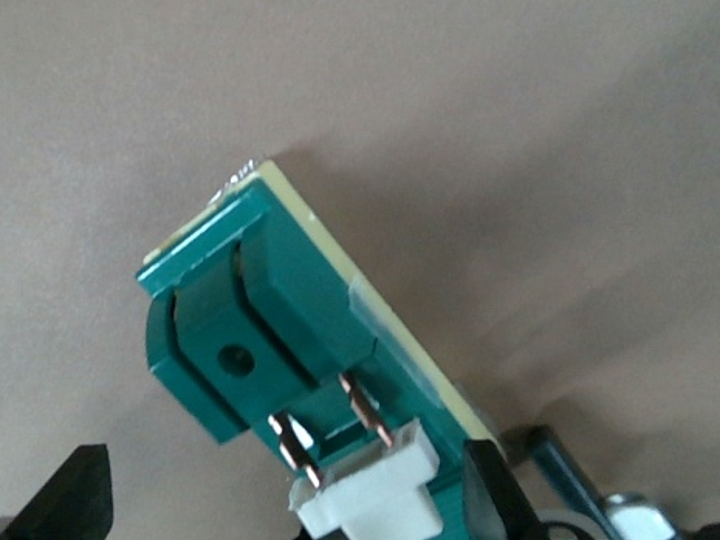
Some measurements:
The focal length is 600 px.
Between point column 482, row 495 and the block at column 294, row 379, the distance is 4.8cm.
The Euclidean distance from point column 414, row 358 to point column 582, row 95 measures 8.2cm.
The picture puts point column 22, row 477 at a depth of 21.9cm.
